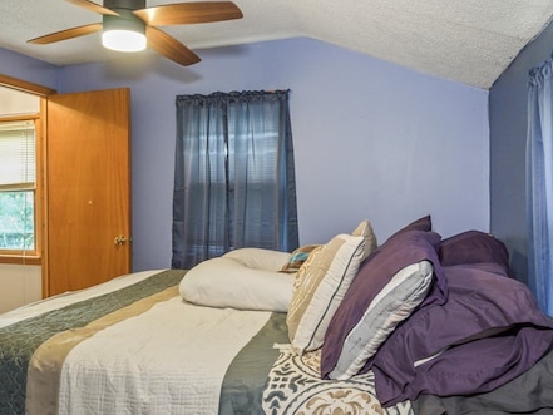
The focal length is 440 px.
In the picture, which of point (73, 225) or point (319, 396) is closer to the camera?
point (319, 396)

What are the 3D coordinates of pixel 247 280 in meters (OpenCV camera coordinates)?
(-0.14, 0.35, 2.12)

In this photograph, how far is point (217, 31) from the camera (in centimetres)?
329

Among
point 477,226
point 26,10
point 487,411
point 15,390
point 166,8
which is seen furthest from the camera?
point 477,226

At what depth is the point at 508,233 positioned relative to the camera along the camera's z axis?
2692mm

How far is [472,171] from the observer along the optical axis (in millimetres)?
3280

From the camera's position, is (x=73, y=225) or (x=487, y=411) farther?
(x=73, y=225)

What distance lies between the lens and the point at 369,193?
11.3ft

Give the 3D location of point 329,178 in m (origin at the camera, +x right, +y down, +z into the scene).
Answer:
(0.40, -0.23, 3.49)

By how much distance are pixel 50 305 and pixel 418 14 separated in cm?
230

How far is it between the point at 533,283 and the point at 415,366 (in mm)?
1004

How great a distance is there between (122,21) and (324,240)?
2172 millimetres

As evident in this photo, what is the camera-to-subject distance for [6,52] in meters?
3.44

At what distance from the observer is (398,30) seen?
2592 mm

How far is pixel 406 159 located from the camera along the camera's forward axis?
3367 mm

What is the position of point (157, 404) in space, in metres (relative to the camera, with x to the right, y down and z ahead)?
(-0.38, 0.62, 1.39)

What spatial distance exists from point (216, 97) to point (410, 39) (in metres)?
1.58

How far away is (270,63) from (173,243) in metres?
1.68

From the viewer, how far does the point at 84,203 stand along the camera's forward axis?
12.2 ft

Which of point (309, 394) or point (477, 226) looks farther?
point (477, 226)

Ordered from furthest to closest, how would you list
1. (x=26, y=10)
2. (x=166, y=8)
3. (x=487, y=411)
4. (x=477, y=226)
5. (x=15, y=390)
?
1. (x=477, y=226)
2. (x=26, y=10)
3. (x=166, y=8)
4. (x=15, y=390)
5. (x=487, y=411)

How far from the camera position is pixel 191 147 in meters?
3.63

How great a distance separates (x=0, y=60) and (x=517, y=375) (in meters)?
3.92
